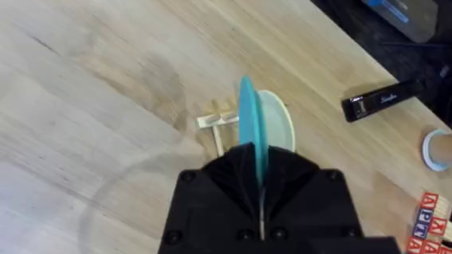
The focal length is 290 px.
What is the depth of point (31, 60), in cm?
34.7
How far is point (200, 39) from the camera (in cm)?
42.8
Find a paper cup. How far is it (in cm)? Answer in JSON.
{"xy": [450, 148], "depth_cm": 53.2}
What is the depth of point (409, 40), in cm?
179.4
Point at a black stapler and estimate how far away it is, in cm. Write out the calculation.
Position in the image: (387, 98)
Opposite edges: (381, 88), (387, 107)
Size in the image = √((387 - 381)² + (107 - 88)²) = 20 px
Actual size ≈ 3.3 cm
Distance from the camera = focal length · actual size / size in the image = 290 · 3.3 / 20 = 47.9 cm
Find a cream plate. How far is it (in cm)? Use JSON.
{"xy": [279, 124], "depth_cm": 36.0}
